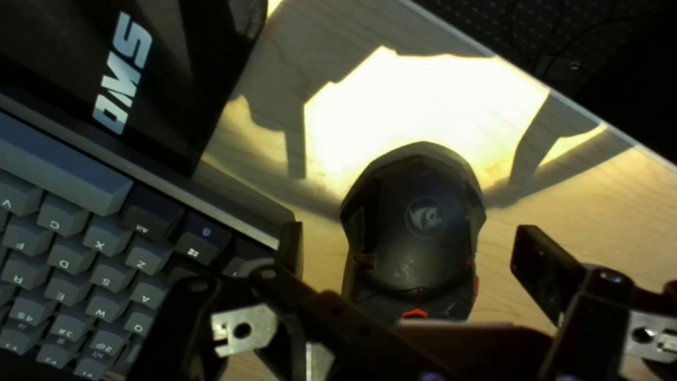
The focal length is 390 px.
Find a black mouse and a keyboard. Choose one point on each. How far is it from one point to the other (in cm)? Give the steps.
Black mouse: at (423, 211), depth ≈ 16.3 cm
Keyboard: at (79, 254), depth ≈ 17.3 cm
Difference in the image plane ≈ 15.2 cm
Depth difference = 17.3 − 16.3 = 1.0 cm
Straight-line distance = √(difference in the image plane² + depth difference²) = √(15.2² + 1.0²) = 15.2 cm
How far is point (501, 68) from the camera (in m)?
0.16
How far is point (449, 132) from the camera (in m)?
0.18
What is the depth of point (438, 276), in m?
0.17
